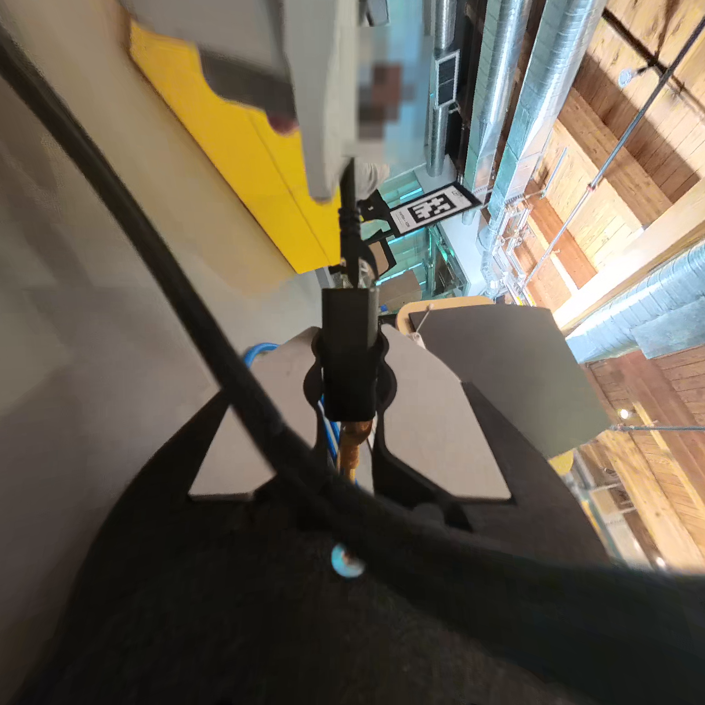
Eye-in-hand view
Prompt: Do you think the surface at x=617, y=503 or the surface at x=127, y=98 is closer to the camera?
Response: surface at x=127, y=98

Prompt: Do you think the surface at x=219, y=439 or the surface at x=704, y=565 is closer to the camera?
Response: surface at x=219, y=439

Prompt: Do you think the surface at x=592, y=118 or the surface at x=188, y=248 is closer to the camera?
Response: surface at x=188, y=248

Prompt: Quick one: depth of the surface at x=618, y=530? In feet, please. Roughly is fine. Number only.
Response: 14

